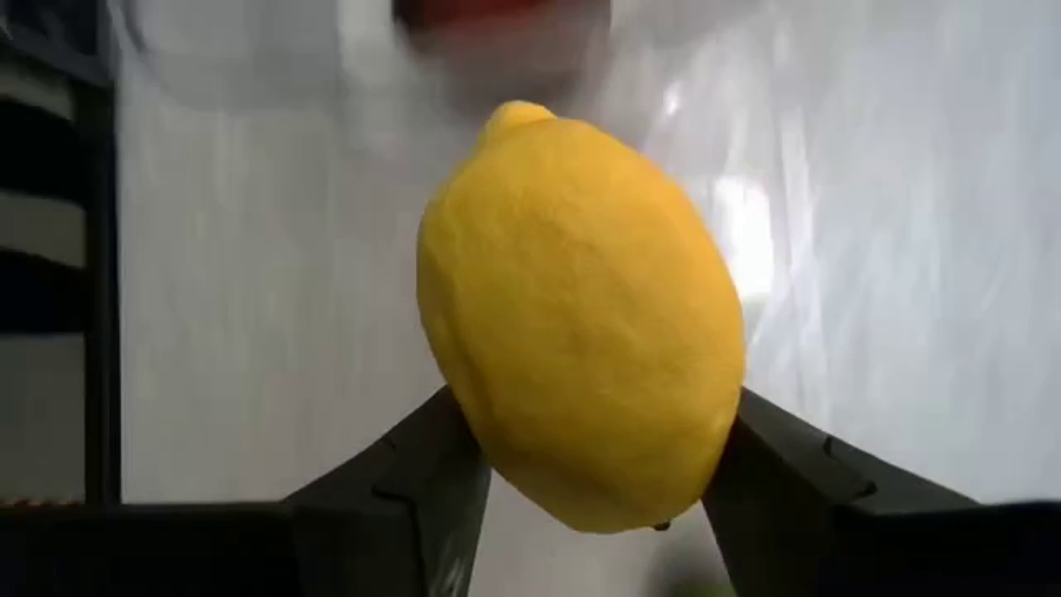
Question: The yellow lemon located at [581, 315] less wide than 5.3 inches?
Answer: Yes.

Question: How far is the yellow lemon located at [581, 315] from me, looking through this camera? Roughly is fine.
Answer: 0.07 metres.

